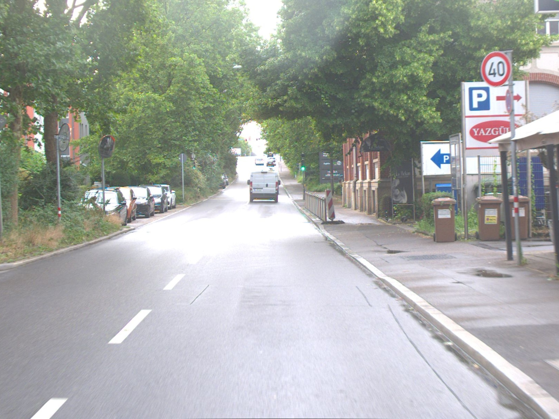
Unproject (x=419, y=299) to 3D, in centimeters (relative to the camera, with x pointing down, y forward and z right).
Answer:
(114, 1527, 178)

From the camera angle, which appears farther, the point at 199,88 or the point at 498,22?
the point at 199,88

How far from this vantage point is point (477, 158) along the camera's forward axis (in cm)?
3477

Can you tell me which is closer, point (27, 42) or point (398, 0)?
point (27, 42)

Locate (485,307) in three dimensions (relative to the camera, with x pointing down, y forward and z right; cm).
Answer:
(113, 1378, 238)

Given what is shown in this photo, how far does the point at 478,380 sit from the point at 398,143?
32878mm

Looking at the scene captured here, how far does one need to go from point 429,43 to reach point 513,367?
97.7ft

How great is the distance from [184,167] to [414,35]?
36750 millimetres

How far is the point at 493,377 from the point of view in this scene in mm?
9891

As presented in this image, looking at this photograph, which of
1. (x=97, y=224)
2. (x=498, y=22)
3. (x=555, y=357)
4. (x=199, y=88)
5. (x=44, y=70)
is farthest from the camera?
(x=199, y=88)

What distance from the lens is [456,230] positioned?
29108 millimetres

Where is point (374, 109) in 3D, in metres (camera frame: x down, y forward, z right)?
(-3.40, 40.81, 3.22)

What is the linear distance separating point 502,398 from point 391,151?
3734 cm

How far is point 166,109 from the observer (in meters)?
74.6

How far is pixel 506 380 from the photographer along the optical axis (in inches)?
365

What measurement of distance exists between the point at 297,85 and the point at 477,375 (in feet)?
104

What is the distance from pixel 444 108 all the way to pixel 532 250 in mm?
13643

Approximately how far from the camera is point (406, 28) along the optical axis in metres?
41.6

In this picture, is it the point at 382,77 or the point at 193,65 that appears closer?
the point at 382,77

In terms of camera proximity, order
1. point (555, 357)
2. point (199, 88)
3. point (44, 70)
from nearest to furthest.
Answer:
point (555, 357) → point (44, 70) → point (199, 88)

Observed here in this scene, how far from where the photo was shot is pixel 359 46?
38698 mm

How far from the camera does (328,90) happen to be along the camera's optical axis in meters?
39.2

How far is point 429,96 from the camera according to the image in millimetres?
37402
